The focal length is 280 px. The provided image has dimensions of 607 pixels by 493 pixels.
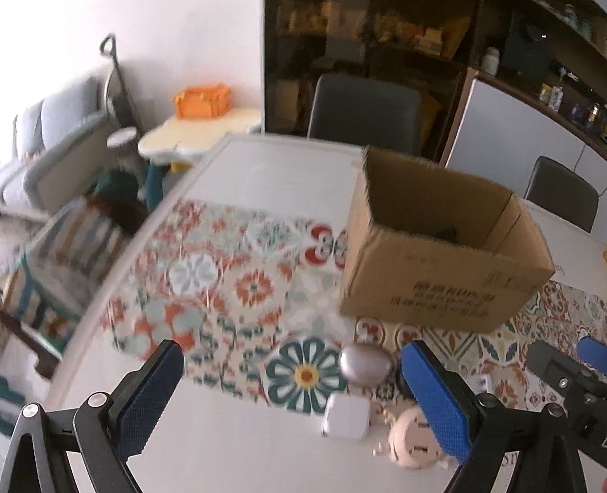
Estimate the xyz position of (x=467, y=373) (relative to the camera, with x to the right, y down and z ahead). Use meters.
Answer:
(0.212, 0.156, 0.281)

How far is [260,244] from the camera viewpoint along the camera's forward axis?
40.7 cm

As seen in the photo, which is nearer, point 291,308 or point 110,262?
point 291,308

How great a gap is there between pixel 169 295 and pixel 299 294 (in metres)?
0.175

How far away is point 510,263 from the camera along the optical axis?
211mm

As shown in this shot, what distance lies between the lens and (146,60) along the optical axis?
128.6cm

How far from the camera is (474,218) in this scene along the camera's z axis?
34.6cm

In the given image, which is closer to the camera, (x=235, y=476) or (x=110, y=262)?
(x=235, y=476)

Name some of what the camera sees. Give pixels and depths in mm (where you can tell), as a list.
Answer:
- white table [251, 477]: 198 mm
- grey oval case [366, 365]: 264 mm
- open cardboard box [440, 237]
- beige round disc [413, 444]: 199 mm
- white square block [348, 416]: 226 mm

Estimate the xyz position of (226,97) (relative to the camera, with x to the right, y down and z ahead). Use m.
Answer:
(-0.422, -0.849, 1.368)

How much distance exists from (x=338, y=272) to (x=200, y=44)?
1.601m

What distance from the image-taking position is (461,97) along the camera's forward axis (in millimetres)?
862

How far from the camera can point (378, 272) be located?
0.256 meters

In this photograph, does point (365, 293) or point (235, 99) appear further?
point (235, 99)

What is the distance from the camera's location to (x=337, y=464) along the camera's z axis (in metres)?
0.213

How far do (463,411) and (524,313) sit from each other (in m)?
0.434

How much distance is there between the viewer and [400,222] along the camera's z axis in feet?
1.261

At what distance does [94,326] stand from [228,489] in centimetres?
26.9
